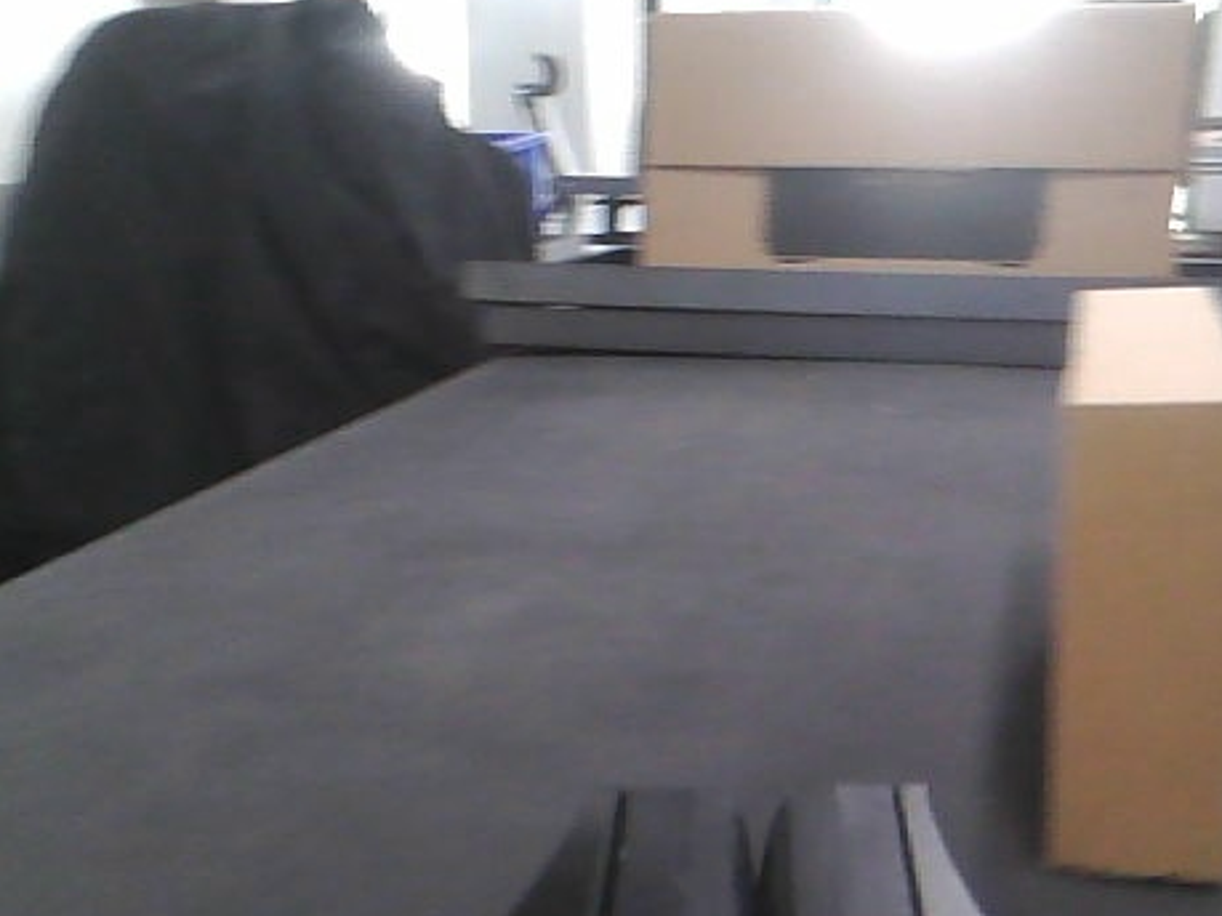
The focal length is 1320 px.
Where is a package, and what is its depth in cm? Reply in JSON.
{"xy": [808, 145], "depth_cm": 112.1}
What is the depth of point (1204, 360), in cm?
41.1
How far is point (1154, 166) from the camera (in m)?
1.073
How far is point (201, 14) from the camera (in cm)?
131.3
